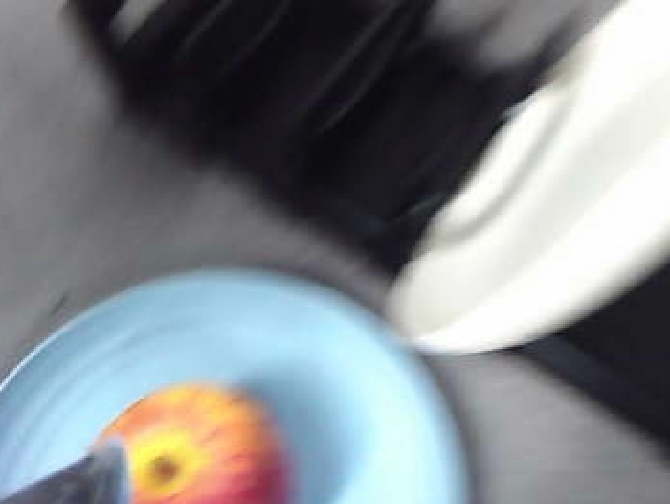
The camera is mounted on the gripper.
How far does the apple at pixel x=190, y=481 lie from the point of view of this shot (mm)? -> 287
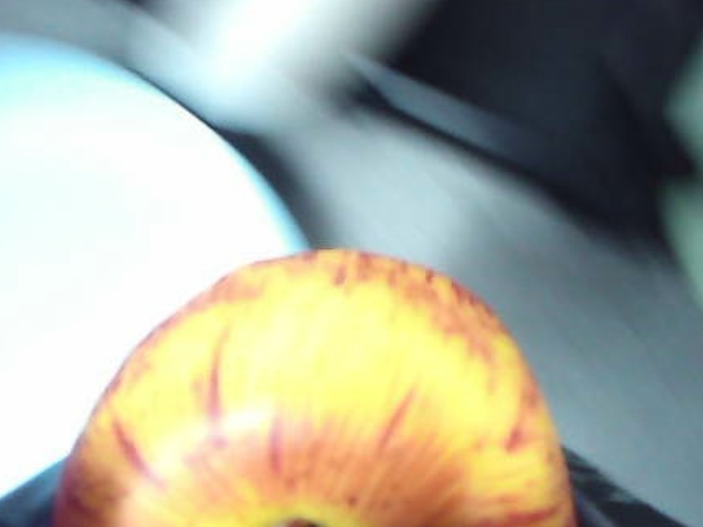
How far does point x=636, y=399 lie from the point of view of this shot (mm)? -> 239
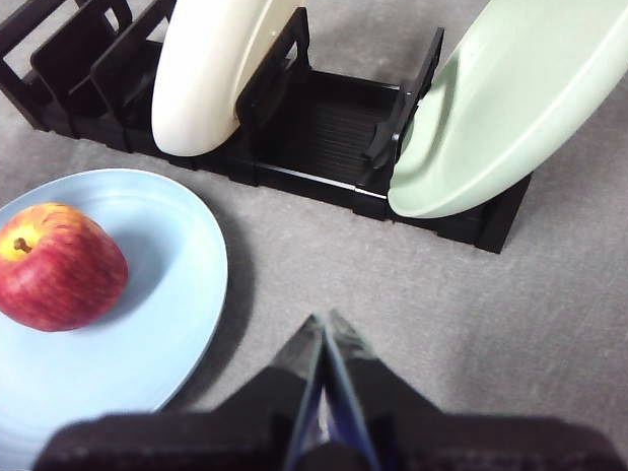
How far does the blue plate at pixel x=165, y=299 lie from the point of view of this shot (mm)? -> 299
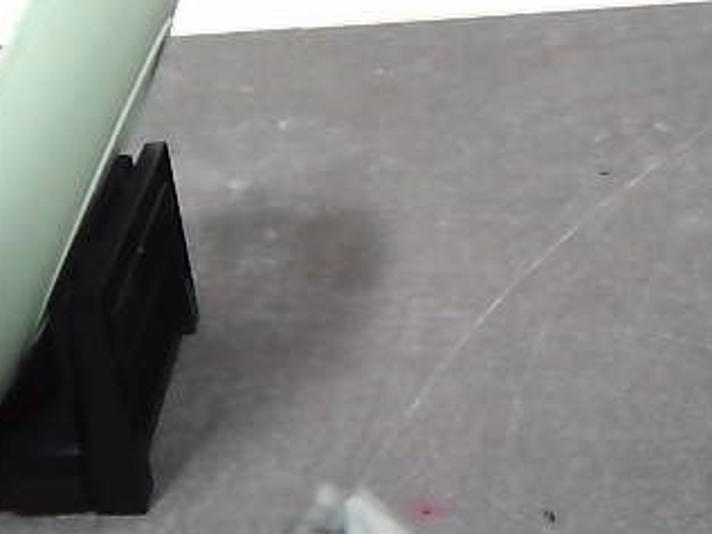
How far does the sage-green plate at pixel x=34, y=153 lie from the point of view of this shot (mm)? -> 233
